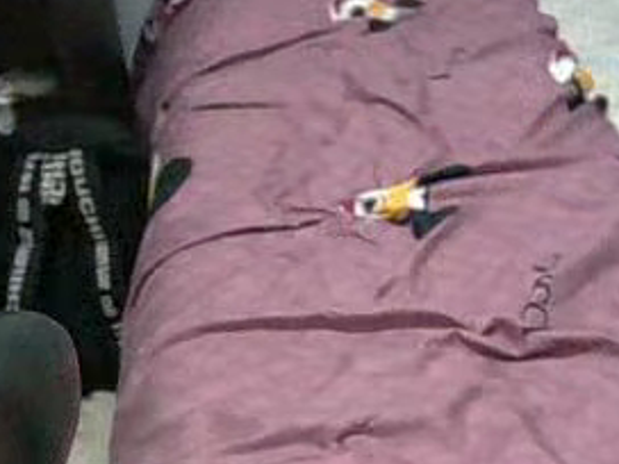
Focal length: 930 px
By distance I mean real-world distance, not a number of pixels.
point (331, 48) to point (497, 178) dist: 35 cm.
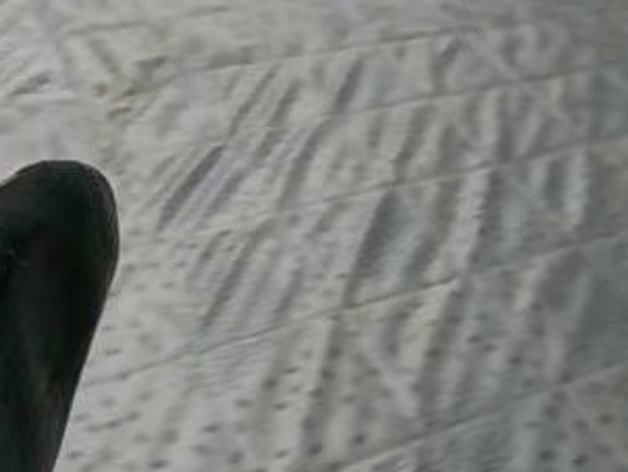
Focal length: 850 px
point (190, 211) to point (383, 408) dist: 19 cm.
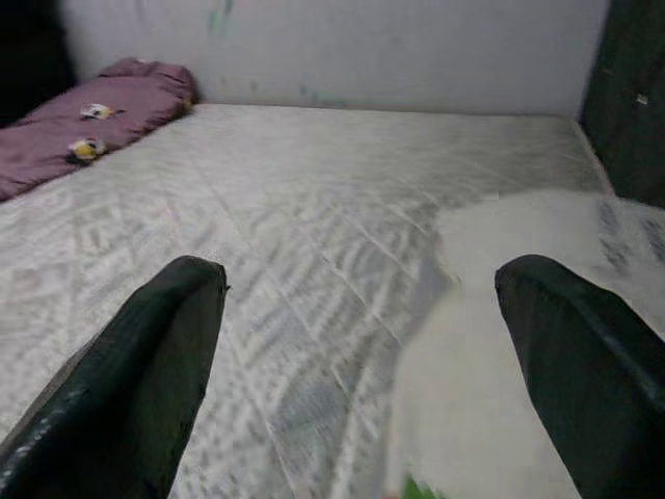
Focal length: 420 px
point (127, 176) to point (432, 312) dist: 85 cm.
